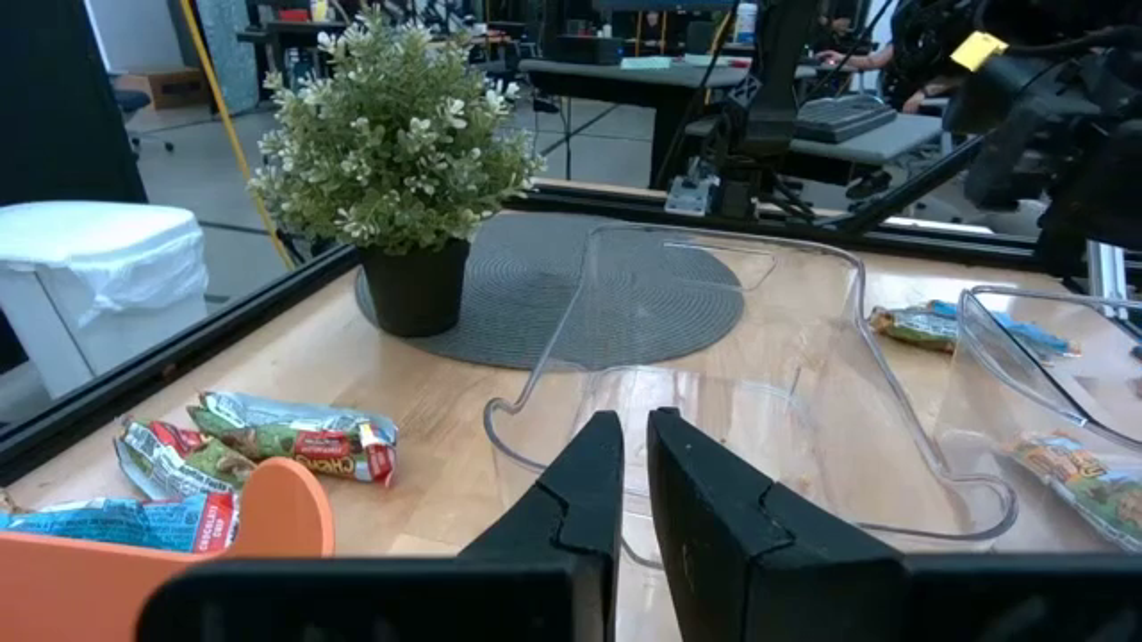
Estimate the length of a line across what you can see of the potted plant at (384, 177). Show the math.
Actual size ≈ 14.8 cm
Endpoints: (321, 238), (485, 81)
Size in the image = sqrt((485 - 321)^2 + (238 - 81)^2) = 227 px
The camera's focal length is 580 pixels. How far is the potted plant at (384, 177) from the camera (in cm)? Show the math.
Depth = focal length * actual size / size in the image = 580 * 14.8 / 227 = 37.8 cm
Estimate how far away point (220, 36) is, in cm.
448.9
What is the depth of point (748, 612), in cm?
6.1
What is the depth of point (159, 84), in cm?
498.9
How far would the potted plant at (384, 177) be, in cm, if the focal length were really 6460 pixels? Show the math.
Depth = focal length * actual size / size in the image = 6460 * 14.8 / 227 = 421.2 cm
